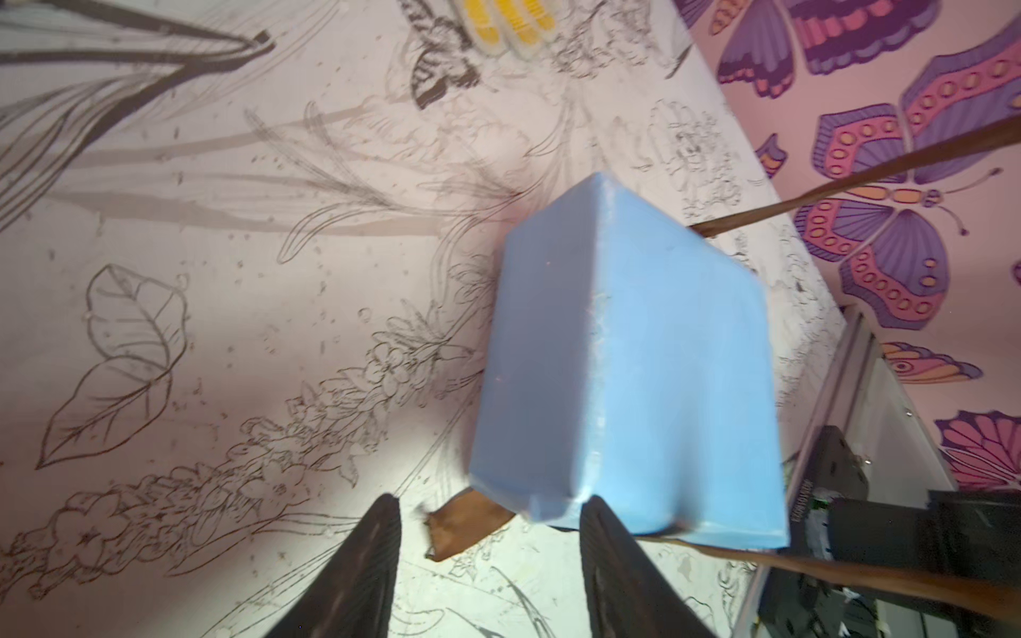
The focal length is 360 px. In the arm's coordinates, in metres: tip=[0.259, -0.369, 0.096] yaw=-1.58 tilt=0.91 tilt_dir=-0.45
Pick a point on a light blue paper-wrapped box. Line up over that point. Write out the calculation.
Light blue paper-wrapped box: at (629, 408)
Going straight down, the gripper lands at: (408, 485)
Error right in the picture ≈ 0.053 m
Error up in the picture ≈ 0.027 m
Picture right, in the arm's axes = (cos(yaw), sin(yaw)) = (cos(-1.58), sin(-1.58)) = (-0.009, -1.000)
Picture up, in the arm's axes = (-sin(yaw), cos(yaw)) = (1.000, -0.009)
Move = error right * picture right + error up * picture up = 0.053 * (-0.009, -1.000) + 0.027 * (1.000, -0.009) = (0.027, -0.053) m
New position = tip + move = (0.259, -0.369) + (0.027, -0.053) = (0.286, -0.422) m
Length of the move = sqrt(0.027^2 + (-0.053)^2) = 0.059 m
Already lined up (within 0.02 m)? 0.059 >= 0.02, so no
